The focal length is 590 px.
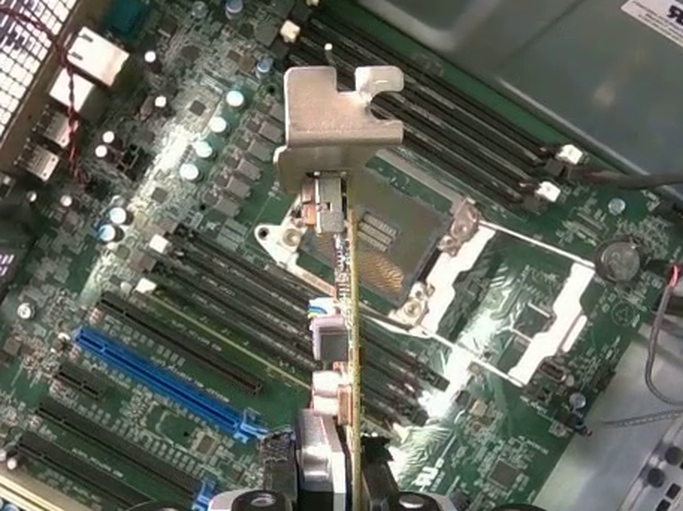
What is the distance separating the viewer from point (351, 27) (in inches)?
11.48

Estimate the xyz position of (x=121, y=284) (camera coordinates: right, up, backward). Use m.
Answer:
(-0.108, -0.014, -0.280)

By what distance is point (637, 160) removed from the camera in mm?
297

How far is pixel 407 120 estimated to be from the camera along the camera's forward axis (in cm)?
29.5

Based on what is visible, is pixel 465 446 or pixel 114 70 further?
pixel 465 446

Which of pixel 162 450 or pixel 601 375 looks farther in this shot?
pixel 601 375

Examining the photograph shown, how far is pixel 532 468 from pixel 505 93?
190 millimetres

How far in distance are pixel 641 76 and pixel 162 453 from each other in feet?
0.875

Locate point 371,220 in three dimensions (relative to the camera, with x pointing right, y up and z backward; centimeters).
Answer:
(1.4, 1.7, -29.3)

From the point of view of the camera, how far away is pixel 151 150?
28.3 cm

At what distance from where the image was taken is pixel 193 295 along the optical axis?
11.07 inches

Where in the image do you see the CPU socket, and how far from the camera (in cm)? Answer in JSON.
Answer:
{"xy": [389, 241], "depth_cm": 29.4}

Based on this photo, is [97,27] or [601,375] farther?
[601,375]

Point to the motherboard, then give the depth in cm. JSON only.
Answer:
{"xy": [190, 320], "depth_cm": 28.1}

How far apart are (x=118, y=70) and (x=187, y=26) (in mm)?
50

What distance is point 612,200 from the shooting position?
0.309 m

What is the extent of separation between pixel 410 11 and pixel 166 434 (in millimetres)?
236

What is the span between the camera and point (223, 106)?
0.286 metres

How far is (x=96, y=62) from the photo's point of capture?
251 millimetres

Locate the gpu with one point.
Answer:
(331, 127)
